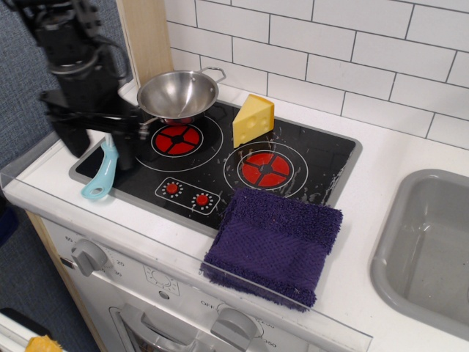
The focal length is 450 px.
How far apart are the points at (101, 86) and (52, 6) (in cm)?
7.1
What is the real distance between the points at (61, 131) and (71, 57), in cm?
9.0
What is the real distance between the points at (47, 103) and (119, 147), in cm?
7.6
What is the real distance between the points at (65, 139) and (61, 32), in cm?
11.9
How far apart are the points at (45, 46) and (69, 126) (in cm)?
9.4
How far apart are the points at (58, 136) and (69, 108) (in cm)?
4.2
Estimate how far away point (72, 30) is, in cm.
33.2
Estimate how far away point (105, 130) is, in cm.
40.6
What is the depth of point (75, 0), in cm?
31.7
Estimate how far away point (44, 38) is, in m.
0.335
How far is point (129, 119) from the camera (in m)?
0.391
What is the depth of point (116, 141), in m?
0.396
